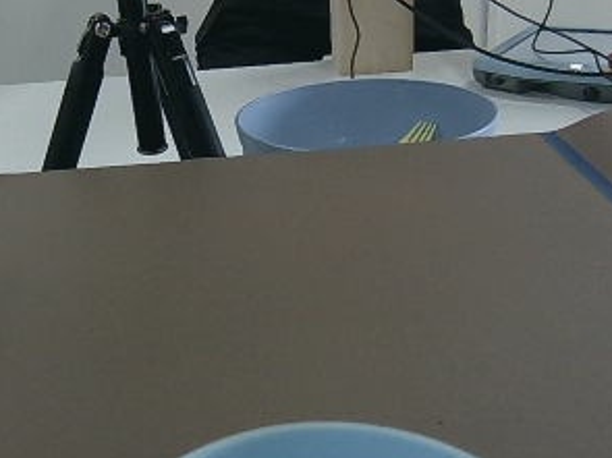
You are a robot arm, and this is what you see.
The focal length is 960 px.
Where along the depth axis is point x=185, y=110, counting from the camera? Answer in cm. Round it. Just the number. 65
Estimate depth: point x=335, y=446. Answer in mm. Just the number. 184
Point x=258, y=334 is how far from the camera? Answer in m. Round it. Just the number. 0.41
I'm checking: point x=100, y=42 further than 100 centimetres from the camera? no
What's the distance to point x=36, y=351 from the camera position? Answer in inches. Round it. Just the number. 16
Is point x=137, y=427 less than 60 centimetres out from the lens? yes
